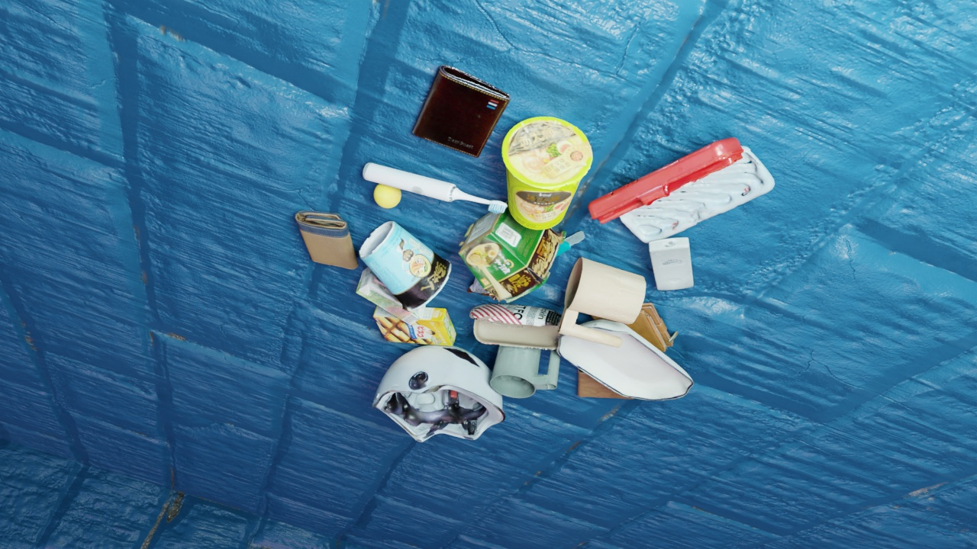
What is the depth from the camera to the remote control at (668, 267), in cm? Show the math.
Edges: (668, 238), (674, 290)
Real size across the line of sight ≈ 7.8 cm
Size in pixels = √((674 − 668)² + (290 − 238)²) = 52 px
Focal length ≈ 700 px
Depth = focal length × real size / size in pixels = 700 × 7.8 / 52 = 105.0 cm
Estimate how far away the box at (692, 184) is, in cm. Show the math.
Edges: (600, 222), (752, 152)
Real size across the line of sight ≈ 21.7 cm
Size in pixels = √((752 − 600)² + (222 − 152)²) = 167 px
Depth = focal length × real size / size in pixels = 700 × 21.7 / 167 = 91.0 cm
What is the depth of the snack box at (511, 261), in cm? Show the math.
Edges: (462, 242), (547, 278)
Real size across the line of sight ≈ 13.7 cm
Size in pixels = √((547 − 462)² + (278 − 242)²) = 92 px
Depth = focal length × real size / size in pixels = 700 × 13.7 / 92 = 104.2 cm
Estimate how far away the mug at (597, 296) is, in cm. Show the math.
Edges: (612, 267), (592, 341)
Real size across the line of sight ≈ 12.0 cm
Size in pixels = √((612 − 592)² + (341 − 267)²) = 77 px
Depth = focal length × real size / size in pixels = 700 × 12.0 / 77 = 109.1 cm
